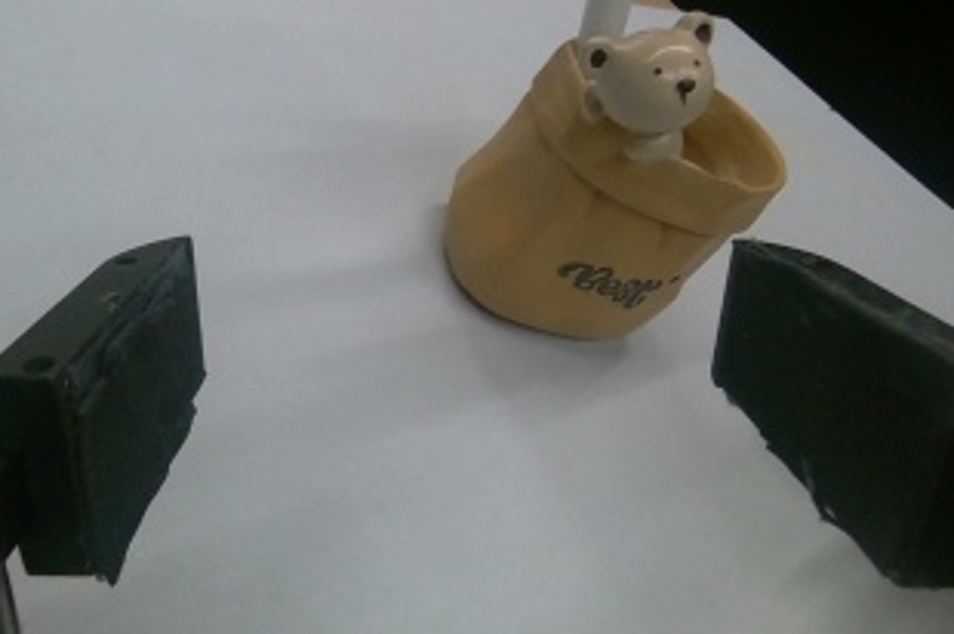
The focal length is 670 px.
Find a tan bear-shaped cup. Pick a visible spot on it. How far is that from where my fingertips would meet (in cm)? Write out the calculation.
Where the fingertips would meet: at (451, 302), depth ~ 11.2 cm
Tan bear-shaped cup: at (629, 167), depth ~ 17.6 cm
Forward = object depth - fingertip depth = 17.6 - 11.2 = 6.4 cm
Right of the fingertips ~ 5.3 cm
Down from the fingertips ~ -3.2 cm
Straight-line distance = sqrt(forward**2 + right**2 + down**2) = sqrt(6.4**2 + 5.3**2 + (-3.2)**2) = 8.9 cm
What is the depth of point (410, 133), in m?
0.28
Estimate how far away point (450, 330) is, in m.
0.21
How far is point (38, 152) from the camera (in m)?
0.20
